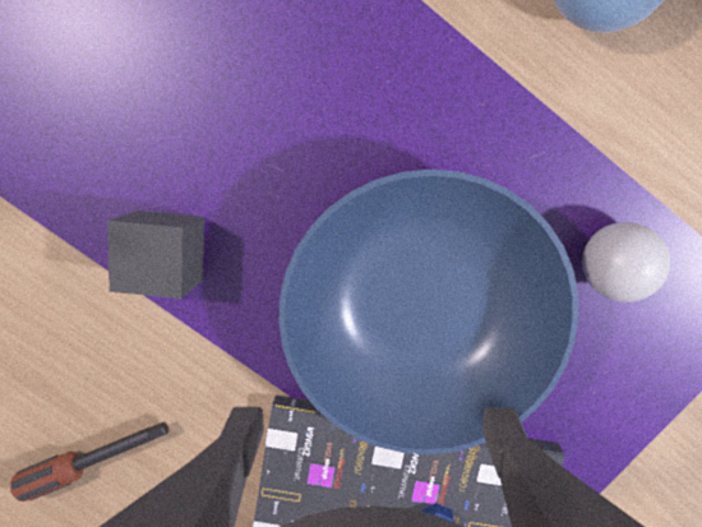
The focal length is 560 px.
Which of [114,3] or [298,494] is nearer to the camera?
[114,3]

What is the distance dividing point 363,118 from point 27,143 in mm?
186

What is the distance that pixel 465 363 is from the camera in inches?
12.93

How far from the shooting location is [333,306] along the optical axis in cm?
32.0

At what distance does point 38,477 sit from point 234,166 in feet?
0.731

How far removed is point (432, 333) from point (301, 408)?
0.089 m

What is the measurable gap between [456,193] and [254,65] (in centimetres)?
12.7

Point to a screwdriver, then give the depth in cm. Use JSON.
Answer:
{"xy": [74, 465], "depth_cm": 34.8}

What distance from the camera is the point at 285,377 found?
344 mm

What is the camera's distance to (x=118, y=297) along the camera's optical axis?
0.337m

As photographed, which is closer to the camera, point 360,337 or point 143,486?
point 360,337

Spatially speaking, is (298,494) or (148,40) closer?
(148,40)

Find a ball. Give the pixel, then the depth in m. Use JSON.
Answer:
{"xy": [626, 262], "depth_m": 0.278}

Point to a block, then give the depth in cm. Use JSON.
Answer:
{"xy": [155, 254], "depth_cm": 29.1}

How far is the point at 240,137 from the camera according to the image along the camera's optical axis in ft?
1.025

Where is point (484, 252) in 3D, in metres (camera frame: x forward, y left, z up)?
(0.314, -0.075, 0.006)

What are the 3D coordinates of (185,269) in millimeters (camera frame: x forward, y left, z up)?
(298, 86, -3)

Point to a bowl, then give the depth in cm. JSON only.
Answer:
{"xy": [428, 310], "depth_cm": 32.6}

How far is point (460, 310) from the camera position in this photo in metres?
0.326

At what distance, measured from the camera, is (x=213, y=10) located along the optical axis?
0.979 feet

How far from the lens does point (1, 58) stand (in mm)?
308
